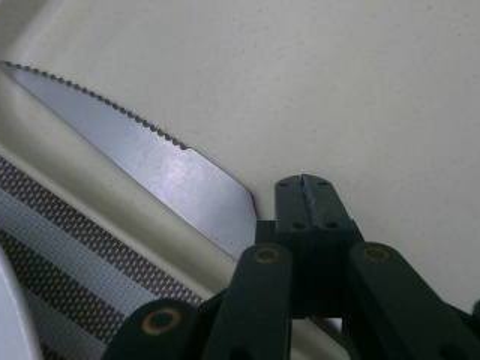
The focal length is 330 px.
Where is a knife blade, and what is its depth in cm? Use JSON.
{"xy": [191, 185], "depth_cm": 11.4}
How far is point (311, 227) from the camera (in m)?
0.076
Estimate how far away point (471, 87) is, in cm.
12.1
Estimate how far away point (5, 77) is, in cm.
11.4
